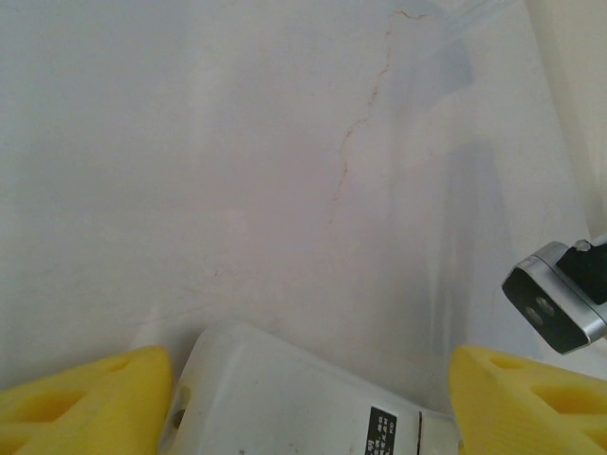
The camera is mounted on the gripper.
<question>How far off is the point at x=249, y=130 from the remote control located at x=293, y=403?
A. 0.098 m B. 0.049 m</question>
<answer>A. 0.098 m</answer>
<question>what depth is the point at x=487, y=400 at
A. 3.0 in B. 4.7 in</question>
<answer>A. 3.0 in</answer>
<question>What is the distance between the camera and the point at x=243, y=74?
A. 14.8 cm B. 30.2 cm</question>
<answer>A. 14.8 cm</answer>
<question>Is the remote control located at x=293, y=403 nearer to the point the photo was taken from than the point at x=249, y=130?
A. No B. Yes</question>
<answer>B. Yes</answer>
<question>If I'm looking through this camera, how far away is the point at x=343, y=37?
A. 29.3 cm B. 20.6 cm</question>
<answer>B. 20.6 cm</answer>
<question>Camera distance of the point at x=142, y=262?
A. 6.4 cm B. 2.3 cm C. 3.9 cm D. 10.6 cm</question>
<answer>D. 10.6 cm</answer>
